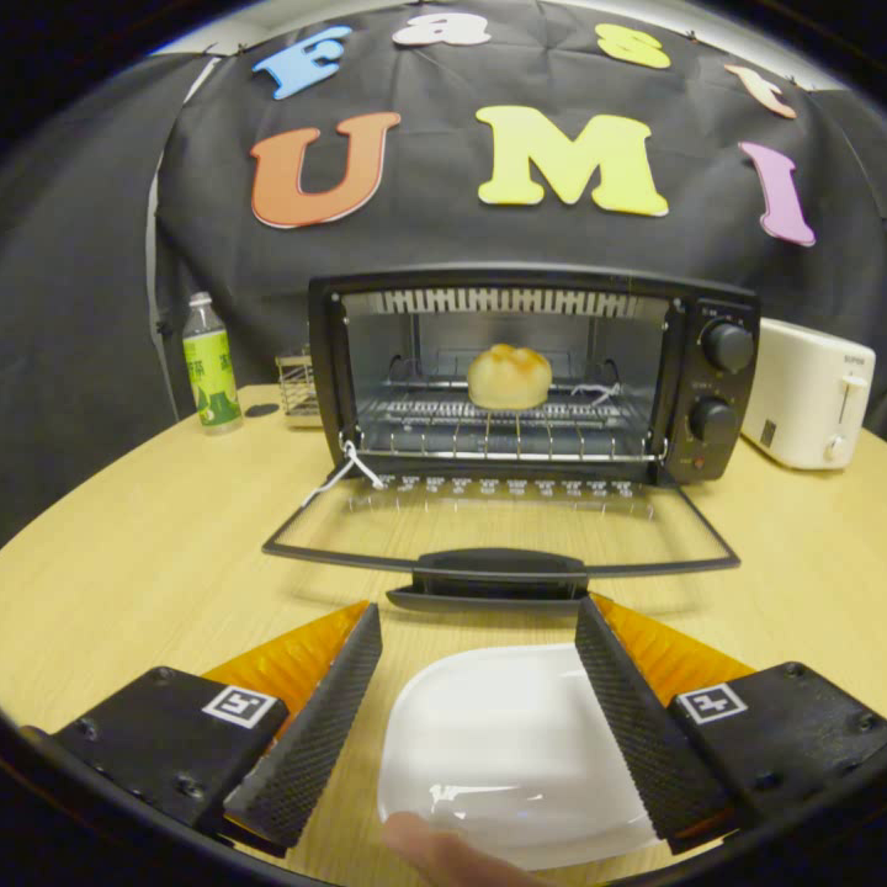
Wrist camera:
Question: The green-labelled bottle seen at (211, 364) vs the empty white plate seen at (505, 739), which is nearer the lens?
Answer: The closer one is the empty white plate.

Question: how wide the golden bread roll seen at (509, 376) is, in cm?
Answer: 6.2 centimeters wide.

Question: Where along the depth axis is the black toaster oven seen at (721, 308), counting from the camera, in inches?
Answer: Depth: 8.9 inches.

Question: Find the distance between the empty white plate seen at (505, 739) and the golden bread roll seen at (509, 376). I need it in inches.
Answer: It comes to 9.9 inches.

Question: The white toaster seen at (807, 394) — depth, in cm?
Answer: The camera is 29.7 centimeters from the white toaster seen at (807, 394).

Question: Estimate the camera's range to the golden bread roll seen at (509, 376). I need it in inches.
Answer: It's roughly 11.0 inches from the lens.

